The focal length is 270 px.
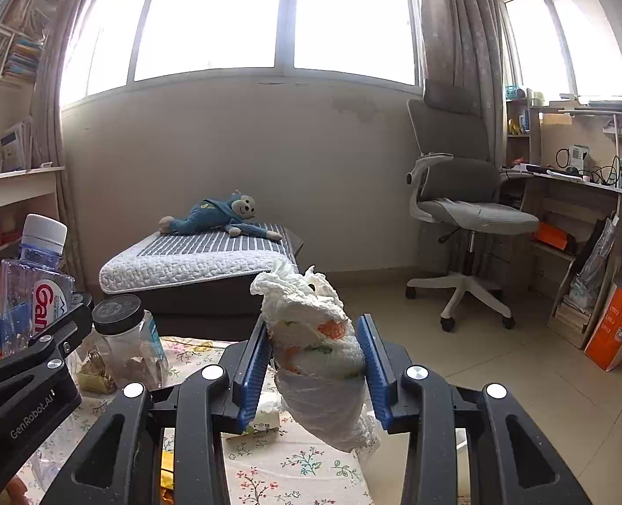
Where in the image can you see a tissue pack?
(260, 421)

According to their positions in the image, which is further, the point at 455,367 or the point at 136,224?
the point at 136,224

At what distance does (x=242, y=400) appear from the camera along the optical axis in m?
0.07

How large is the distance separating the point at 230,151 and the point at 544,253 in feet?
5.76

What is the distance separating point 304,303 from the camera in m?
0.10

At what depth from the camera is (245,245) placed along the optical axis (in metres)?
0.75

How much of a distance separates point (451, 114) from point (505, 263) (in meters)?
0.85

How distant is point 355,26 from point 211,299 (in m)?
1.47

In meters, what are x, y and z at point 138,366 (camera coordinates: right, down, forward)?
(-0.271, 0.177, 0.335)

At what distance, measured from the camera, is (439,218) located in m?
1.01

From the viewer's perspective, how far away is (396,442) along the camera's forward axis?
1.728 ft

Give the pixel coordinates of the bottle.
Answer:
[38,289]

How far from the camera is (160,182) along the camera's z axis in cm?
108.9

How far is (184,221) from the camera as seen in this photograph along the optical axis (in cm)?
88.6

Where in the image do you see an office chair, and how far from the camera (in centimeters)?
(462, 214), 86.6 centimeters

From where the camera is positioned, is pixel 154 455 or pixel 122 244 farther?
pixel 122 244

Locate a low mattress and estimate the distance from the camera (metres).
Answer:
(194, 263), 0.640 metres

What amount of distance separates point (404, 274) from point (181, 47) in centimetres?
171.3

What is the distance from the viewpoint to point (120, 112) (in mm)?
936

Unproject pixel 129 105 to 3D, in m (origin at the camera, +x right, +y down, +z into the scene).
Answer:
(-0.874, -0.706, 0.939)

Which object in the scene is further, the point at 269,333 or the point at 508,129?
the point at 508,129
